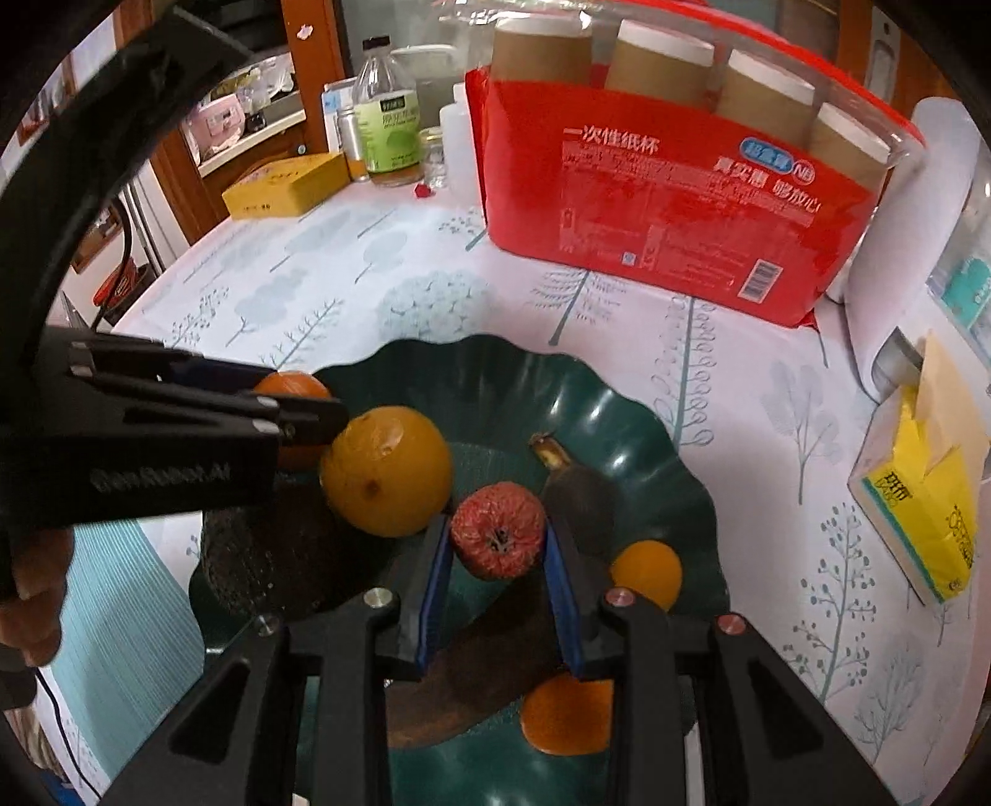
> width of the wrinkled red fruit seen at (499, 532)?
Roughly 3 cm
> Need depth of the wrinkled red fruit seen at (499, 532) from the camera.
Roughly 11 cm
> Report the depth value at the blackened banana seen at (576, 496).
Roughly 14 cm
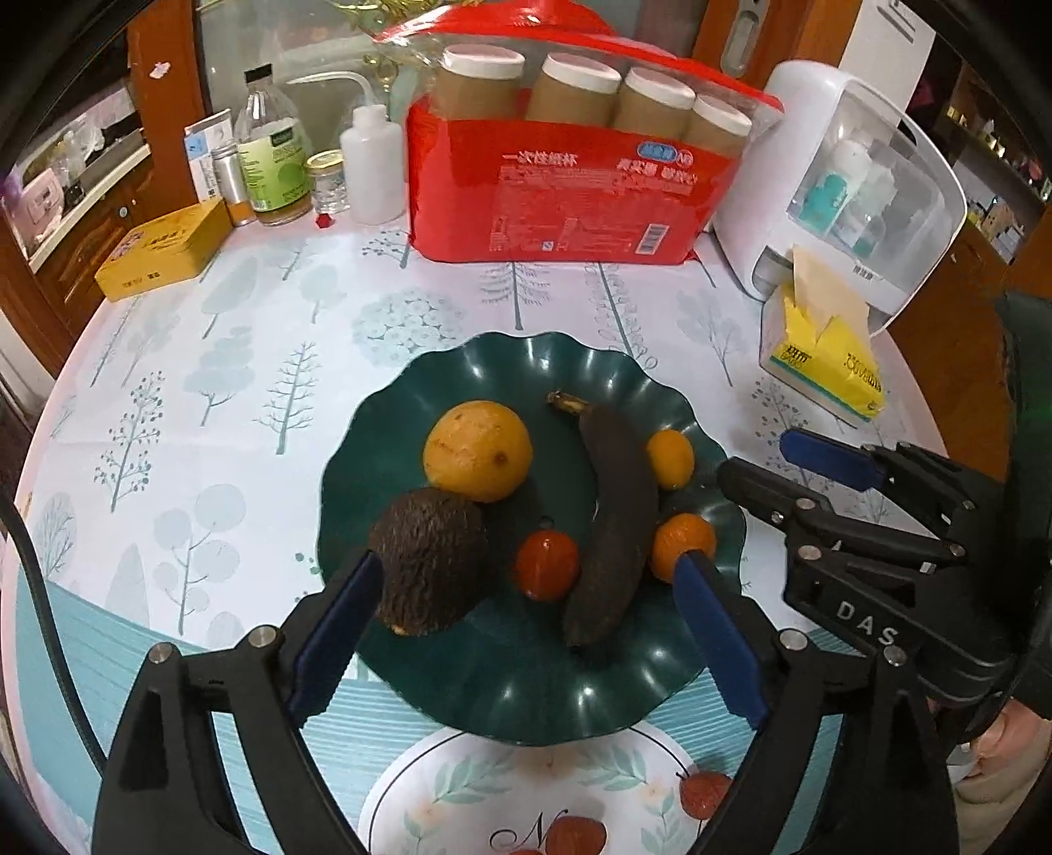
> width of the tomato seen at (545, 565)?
Roughly 3 cm
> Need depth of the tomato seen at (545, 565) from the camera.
Roughly 19 cm
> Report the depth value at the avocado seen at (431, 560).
Roughly 16 cm
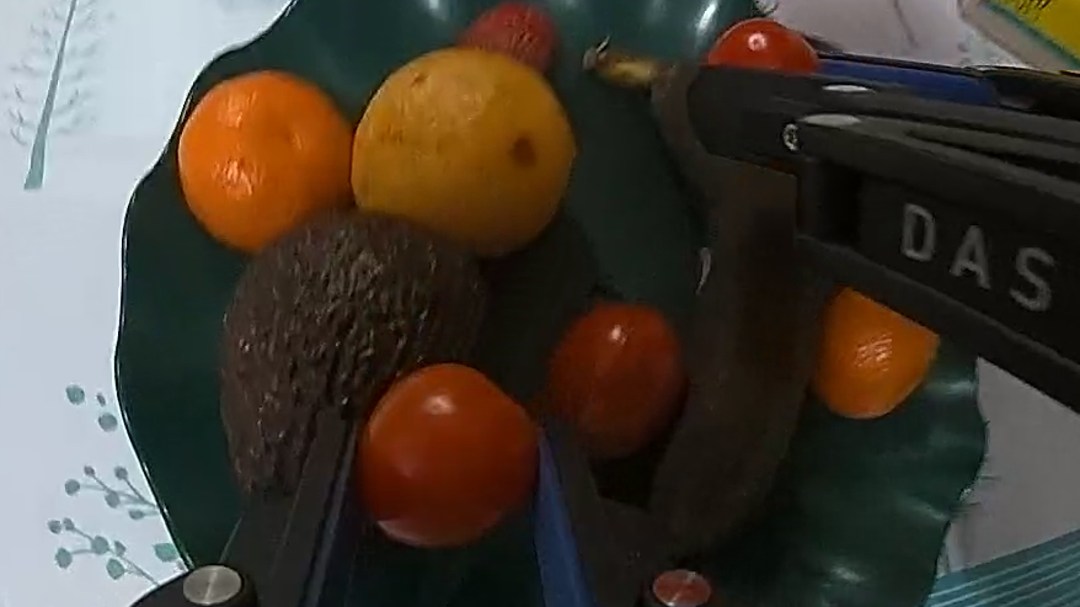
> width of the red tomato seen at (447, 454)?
Roughly 3 cm
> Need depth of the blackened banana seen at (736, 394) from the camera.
Roughly 16 cm
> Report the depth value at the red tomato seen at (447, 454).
Roughly 11 cm
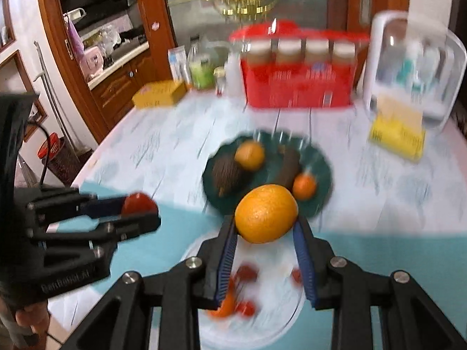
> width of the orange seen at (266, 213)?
Roughly 4 cm
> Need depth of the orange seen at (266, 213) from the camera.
Roughly 11 cm
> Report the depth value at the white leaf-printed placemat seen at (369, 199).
Roughly 37 cm
